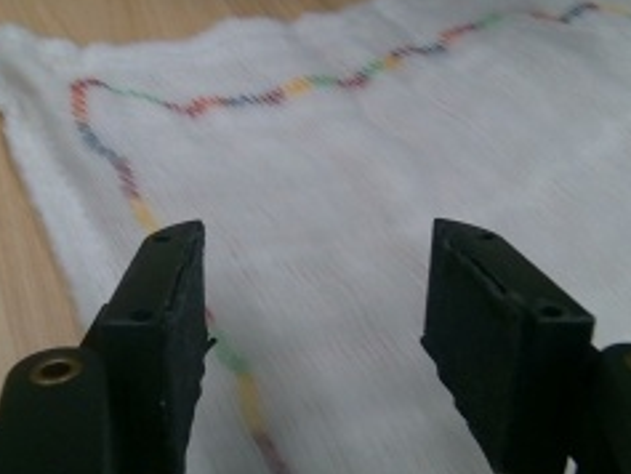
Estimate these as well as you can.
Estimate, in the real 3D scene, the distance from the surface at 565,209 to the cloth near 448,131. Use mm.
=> 42 millimeters
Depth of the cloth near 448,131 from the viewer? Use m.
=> 0.188 meters
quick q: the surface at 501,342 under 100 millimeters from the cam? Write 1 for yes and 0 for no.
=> 1
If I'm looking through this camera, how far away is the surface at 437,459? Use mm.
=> 138 millimeters
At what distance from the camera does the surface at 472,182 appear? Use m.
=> 0.179 meters
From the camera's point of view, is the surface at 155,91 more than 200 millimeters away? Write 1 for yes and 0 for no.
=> 0
